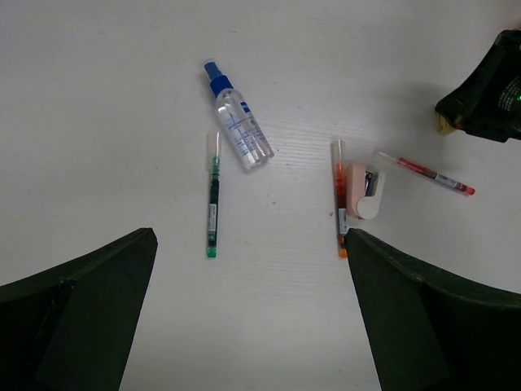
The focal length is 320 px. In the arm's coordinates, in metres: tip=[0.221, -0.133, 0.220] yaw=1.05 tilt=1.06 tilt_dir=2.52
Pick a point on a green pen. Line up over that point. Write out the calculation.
Green pen: at (216, 148)
Spot straight below the gripper: (227, 245)
Error right in the image ≈ -0.014 m
Error up in the image ≈ 0.109 m
Image right, in the arm's axes = (cos(yaw), sin(yaw)) = (cos(1.05), sin(1.05)) = (0.498, 0.867)
Image up, in the arm's axes = (-sin(yaw), cos(yaw)) = (-0.867, 0.498)
Move = error right * image right + error up * image up = -0.014 * (0.498, 0.867) + 0.109 * (-0.867, 0.498) = (-0.101, 0.042) m
New position = tip + move = (0.221, -0.133) + (-0.101, 0.042) = (0.120, -0.091) m
Length of the move = sqrt((-0.101)^2 + 0.042^2) = 0.109 m
Already lined up (within 0.02 m)? 0.109 >= 0.02, so no
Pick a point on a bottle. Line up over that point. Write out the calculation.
Bottle: at (245, 134)
Spot straight below the gripper: (227, 245)
Error right in the image ≈ 0.017 m
Error up in the image ≈ 0.118 m
Image right, in the arm's axes = (cos(yaw), sin(yaw)) = (cos(1.05), sin(1.05)) = (0.498, 0.867)
Image up, in the arm's axes = (-sin(yaw), cos(yaw)) = (-0.867, 0.498)
Move = error right * image right + error up * image up = 0.017 * (0.498, 0.867) + 0.118 * (-0.867, 0.498) = (-0.094, 0.074) m
New position = tip + move = (0.221, -0.133) + (-0.094, 0.074) = (0.127, -0.059) m
Length of the move = sqrt((-0.094)^2 + 0.074^2) = 0.120 m
Already lined up (within 0.02 m)? 0.120 >= 0.02, so no
